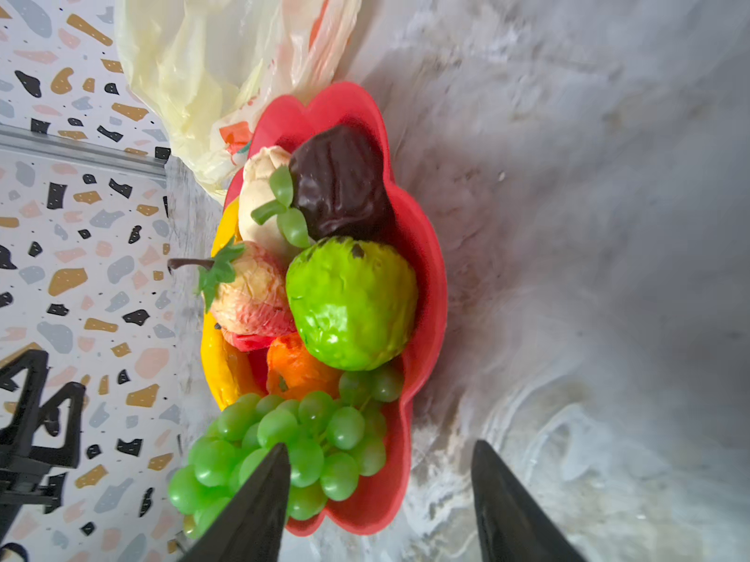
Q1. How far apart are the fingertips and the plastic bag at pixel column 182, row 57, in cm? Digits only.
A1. 37.1

